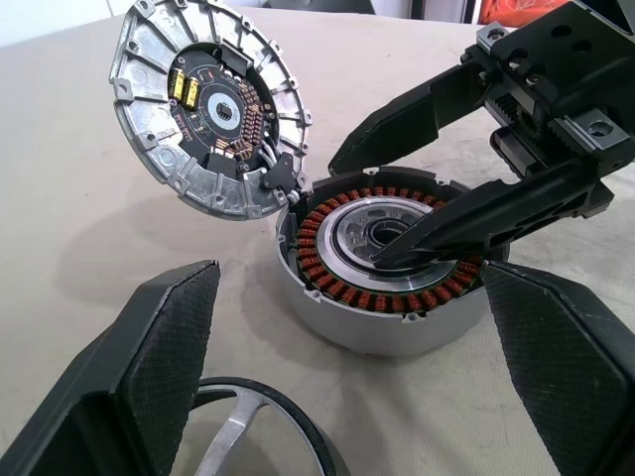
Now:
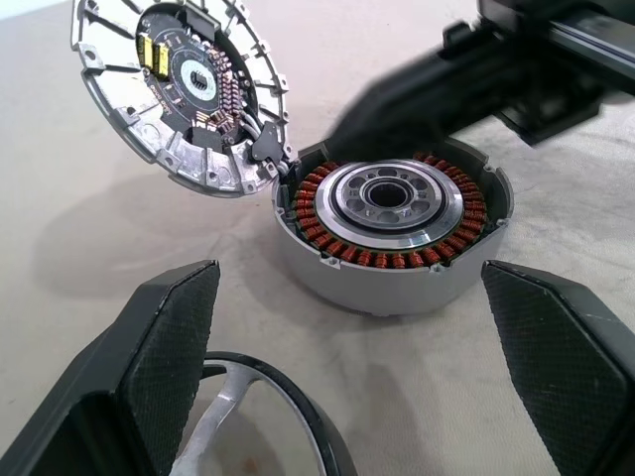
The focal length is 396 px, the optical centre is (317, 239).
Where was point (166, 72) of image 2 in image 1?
[192, 104]
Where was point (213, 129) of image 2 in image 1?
[231, 156]
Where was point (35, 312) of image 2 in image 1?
[46, 327]
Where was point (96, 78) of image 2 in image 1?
[125, 108]
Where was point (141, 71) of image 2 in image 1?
[168, 102]
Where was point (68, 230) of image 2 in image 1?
[82, 246]
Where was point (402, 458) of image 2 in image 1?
out of view
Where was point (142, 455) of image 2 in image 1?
on the gripper
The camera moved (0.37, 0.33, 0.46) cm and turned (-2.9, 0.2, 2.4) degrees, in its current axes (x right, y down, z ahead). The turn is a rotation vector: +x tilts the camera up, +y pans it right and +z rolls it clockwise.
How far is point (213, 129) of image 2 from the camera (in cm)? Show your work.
Match in image 1: (231, 156)
Lens distortion: small
Corrected for the turn = (231, 156) rotated by (2.9, -0.2, -2.4) degrees = (225, 139)
Disparity in x = 225 - 213 = 12 px
Pixels from centre = 225 - 317 = -92 px
Depth = (focal length * move right - pixels from centre * move ahead) / disparity = (396 * 0.37 - (-92) * 0.46) / 12 = (146.52 - (-42.32)) / 12 = 188.84 / 12 = 15.7 cm
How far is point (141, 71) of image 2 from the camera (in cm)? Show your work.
Match in image 1: (168, 102)
Lens distortion: small
Corrected for the turn = (168, 102) rotated by (2.9, -0.2, -2.4) degrees = (157, 86)
Disparity in x = 157 - 141 = 16 px
Pixels from centre = 157 - 317 = -160 px
Depth = (focal length * move right - pixels from centre * move ahead) / disparity = (396 * 0.37 - (-160) * 0.46) / 16 = (146.52 - (-73.6)) / 16 = 220.12 / 16 = 13.8 cm
